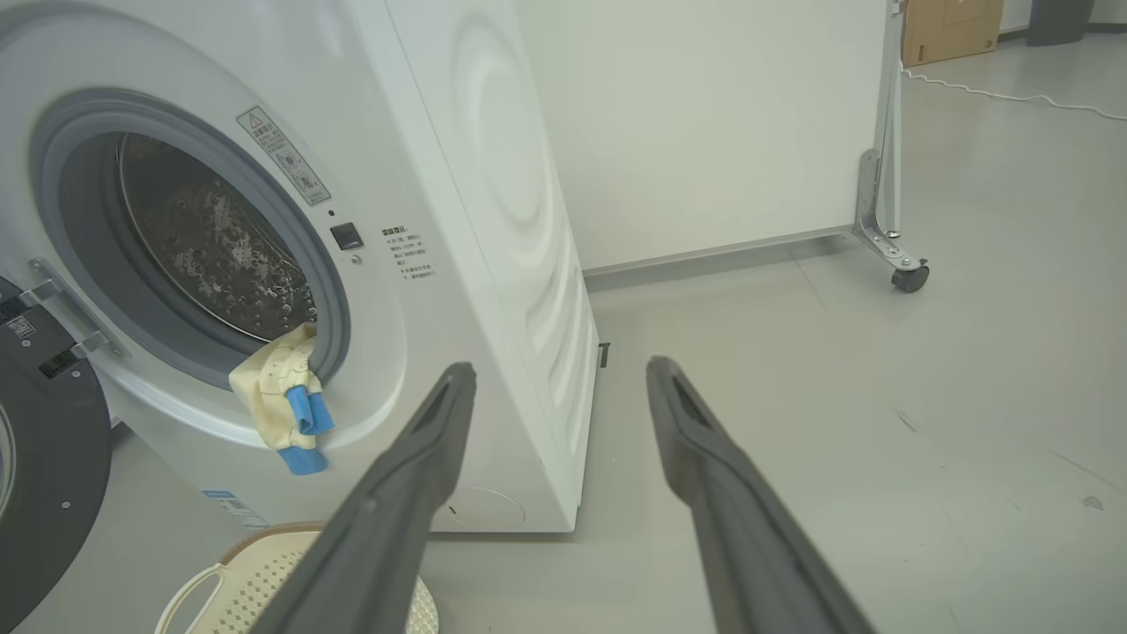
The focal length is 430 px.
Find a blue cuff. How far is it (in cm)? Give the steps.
Pixel: (311, 412)
Edge pixels: (299, 385), (318, 433)
Apparent size = sqrt((318 - 299)^2 + (433 - 385)^2) = 52 px
Actual size: about 5.7 cm
Distance = focal length * actual size / apparent size = 430 * 5.7 / 52 = 47.1 cm
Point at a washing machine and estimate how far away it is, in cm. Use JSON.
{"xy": [279, 170], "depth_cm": 35.1}
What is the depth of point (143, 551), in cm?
78.7
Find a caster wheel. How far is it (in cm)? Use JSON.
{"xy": [909, 280], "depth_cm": 82.5}
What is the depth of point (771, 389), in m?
0.73
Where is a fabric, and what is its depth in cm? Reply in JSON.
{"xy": [276, 384], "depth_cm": 50.1}
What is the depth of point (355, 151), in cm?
31.5
